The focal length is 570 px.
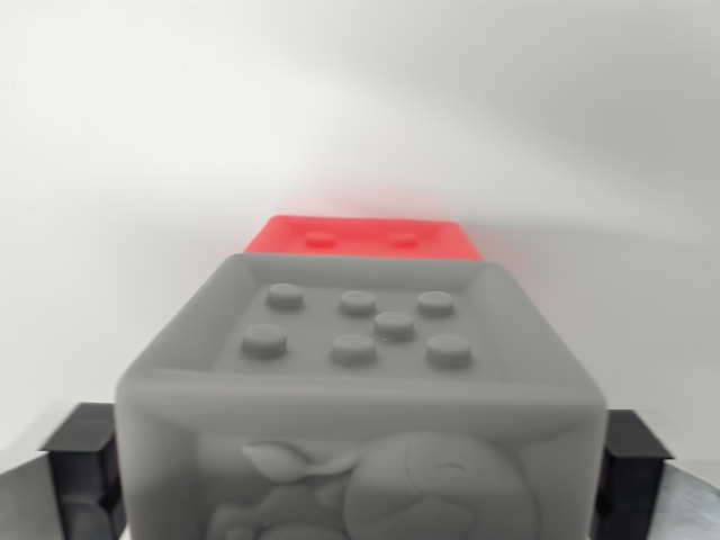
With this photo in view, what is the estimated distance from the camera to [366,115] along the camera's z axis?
0.156 m

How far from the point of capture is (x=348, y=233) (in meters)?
0.153

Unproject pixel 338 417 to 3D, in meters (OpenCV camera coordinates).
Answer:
(-0.004, 0.017, 0.066)

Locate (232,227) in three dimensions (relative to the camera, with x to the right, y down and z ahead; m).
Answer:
(-0.040, -0.013, 0.165)

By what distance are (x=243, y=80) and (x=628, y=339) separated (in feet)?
0.442

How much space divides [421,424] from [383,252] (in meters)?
0.076

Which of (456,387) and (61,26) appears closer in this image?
(456,387)

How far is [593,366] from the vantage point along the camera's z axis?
0.176 metres

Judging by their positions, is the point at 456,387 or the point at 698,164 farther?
the point at 698,164

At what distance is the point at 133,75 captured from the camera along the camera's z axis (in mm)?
154

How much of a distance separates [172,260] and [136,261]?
1.1 centimetres

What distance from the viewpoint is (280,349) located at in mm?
76

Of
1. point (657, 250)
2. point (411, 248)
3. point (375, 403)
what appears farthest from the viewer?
point (657, 250)

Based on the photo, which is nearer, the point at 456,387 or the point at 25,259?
the point at 456,387

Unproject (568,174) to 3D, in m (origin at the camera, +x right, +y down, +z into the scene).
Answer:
(0.056, -0.027, 0.160)

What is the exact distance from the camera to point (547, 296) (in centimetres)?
17.0

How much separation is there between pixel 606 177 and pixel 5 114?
167mm

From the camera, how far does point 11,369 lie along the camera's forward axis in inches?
7.05

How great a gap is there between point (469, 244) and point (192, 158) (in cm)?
8.0

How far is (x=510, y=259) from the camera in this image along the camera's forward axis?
0.167 metres

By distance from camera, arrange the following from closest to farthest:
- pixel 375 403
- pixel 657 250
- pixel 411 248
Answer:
pixel 375 403 < pixel 411 248 < pixel 657 250

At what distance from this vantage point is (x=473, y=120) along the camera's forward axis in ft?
0.512

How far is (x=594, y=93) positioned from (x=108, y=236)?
0.465 feet
